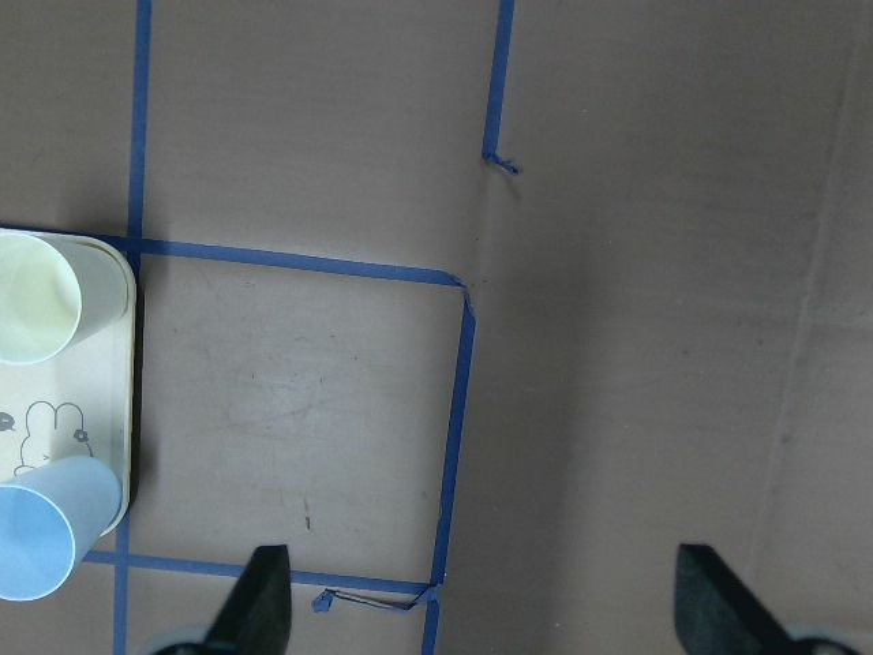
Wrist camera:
Q: Give me the side offset to the cup at (x=59, y=505), measured from the fingertips. Answer in cm. Tell me briefly.
A: For the cup at (x=59, y=505): 25.4 cm left.
Q: Approach-axis distance from fingertips to the cup at (x=59, y=505), please. Answer in cm. Tell me briefly.
A: The cup at (x=59, y=505): 23.3 cm.
